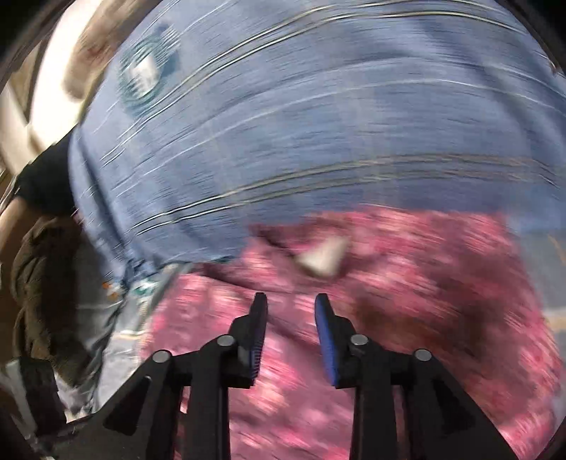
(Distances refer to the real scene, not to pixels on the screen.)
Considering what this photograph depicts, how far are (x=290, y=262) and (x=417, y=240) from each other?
0.363 feet

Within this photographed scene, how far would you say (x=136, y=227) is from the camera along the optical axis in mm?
295

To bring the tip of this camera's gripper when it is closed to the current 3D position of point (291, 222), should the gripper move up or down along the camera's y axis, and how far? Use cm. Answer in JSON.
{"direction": "up", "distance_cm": 5.4}

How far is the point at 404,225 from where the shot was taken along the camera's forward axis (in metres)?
0.146

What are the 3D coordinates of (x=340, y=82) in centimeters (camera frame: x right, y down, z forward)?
(3.8, -11.3, 12.1)

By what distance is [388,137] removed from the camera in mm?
130

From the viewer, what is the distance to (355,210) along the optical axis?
0.554 ft

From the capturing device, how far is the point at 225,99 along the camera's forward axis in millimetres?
155

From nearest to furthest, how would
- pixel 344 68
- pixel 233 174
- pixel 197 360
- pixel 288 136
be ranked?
1. pixel 197 360
2. pixel 344 68
3. pixel 288 136
4. pixel 233 174

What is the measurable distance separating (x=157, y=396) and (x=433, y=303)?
16.7 centimetres

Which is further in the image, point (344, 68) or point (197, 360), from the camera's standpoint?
point (344, 68)

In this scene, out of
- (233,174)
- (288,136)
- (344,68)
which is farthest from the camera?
(233,174)

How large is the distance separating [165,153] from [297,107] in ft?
0.512

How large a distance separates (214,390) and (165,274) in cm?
33.0

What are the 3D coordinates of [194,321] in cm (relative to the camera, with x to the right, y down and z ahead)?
(-9.7, 8.5, 20.5)

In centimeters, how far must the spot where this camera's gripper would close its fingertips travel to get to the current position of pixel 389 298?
7.8

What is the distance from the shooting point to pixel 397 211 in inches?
5.98

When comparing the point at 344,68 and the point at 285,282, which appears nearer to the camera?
the point at 344,68

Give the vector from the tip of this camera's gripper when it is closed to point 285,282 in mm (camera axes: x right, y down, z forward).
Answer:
(-2, 1, 66)

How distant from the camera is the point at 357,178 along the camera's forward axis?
0.157 m

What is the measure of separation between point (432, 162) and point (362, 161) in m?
0.055

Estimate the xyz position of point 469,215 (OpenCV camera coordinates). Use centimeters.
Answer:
(15.2, -2.1, 13.2)

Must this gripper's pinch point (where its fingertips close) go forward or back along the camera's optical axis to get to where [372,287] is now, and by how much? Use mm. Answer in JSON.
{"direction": "forward", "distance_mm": 25}

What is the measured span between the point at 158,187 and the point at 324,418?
11.36 inches

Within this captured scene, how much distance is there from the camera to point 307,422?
10.8 centimetres

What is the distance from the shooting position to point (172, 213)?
247 mm

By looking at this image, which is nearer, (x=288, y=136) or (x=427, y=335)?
(x=427, y=335)
